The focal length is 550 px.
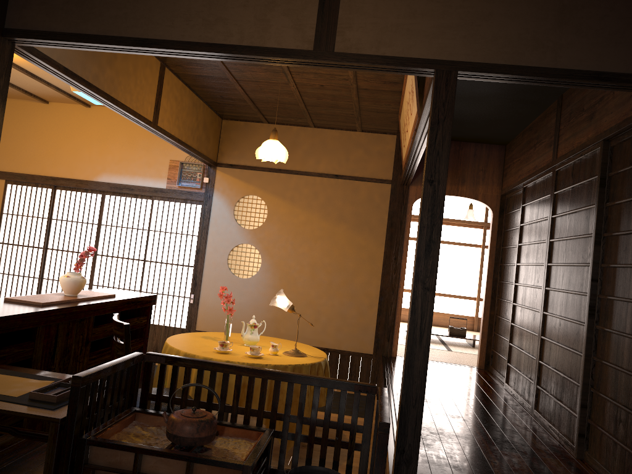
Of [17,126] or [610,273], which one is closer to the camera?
[610,273]

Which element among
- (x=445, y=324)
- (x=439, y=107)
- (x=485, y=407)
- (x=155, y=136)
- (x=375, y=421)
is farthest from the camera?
(x=445, y=324)

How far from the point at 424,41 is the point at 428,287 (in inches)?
46.2

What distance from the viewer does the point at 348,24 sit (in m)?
2.68

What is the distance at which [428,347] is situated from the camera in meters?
2.51

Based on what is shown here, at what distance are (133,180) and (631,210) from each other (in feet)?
18.2

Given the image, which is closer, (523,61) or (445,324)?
(523,61)

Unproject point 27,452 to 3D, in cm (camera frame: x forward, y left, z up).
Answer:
(252, 133, -107)

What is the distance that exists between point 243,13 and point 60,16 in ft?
3.19

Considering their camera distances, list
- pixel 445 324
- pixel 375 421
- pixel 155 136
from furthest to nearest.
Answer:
pixel 445 324 → pixel 155 136 → pixel 375 421

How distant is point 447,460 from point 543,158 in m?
2.85

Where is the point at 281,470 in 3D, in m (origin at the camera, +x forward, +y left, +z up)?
(2.50, 0.16, -1.14)

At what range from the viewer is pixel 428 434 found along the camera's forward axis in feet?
11.5

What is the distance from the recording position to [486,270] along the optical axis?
20.8 ft

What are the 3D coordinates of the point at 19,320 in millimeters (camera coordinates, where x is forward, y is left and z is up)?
(3106, 1684, -565)

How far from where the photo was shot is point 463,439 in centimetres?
350

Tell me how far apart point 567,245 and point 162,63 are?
3.67m

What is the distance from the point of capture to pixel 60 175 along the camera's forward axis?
274 inches

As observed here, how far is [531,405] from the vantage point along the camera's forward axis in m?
4.36

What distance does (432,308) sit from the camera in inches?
99.3

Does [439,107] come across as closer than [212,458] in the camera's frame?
No

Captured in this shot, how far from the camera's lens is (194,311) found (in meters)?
6.61

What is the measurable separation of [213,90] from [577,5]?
3779mm
